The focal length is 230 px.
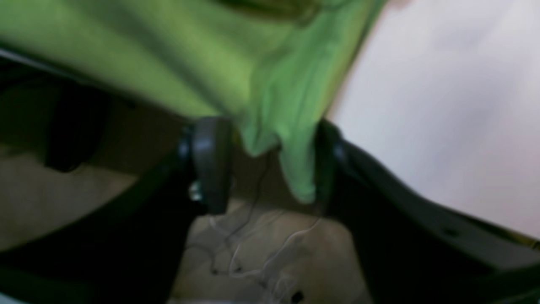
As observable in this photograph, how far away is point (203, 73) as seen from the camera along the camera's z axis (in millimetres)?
99

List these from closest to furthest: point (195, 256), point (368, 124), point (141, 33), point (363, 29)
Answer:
1. point (141, 33)
2. point (363, 29)
3. point (368, 124)
4. point (195, 256)

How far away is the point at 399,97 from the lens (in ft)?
0.475

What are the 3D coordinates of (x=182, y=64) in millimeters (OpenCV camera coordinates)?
(-37, -37, 96)

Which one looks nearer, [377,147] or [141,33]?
[141,33]

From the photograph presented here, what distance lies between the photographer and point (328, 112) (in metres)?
0.136

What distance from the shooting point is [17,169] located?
2.493 ft

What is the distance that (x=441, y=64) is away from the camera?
0.143 m

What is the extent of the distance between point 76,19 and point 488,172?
0.995 feet

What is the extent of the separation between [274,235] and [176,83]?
46.36 inches

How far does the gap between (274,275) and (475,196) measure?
1.294 meters

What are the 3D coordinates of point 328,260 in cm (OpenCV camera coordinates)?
(34.9, 64.8, 138.8)

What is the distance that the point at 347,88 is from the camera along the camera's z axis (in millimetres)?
133

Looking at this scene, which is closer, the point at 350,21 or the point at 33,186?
the point at 350,21

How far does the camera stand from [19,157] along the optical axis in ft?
2.437

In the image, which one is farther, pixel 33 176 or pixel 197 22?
pixel 33 176

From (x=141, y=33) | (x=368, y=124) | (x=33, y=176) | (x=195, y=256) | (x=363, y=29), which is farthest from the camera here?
(x=195, y=256)

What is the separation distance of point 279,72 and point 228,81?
0.078 ft

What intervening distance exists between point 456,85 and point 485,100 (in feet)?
0.119

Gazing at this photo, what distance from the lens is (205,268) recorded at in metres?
1.150

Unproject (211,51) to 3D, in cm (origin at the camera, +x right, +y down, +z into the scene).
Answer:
(-2.5, -4.3, 9.7)

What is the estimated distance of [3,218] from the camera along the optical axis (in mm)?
824

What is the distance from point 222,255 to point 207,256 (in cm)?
6.9
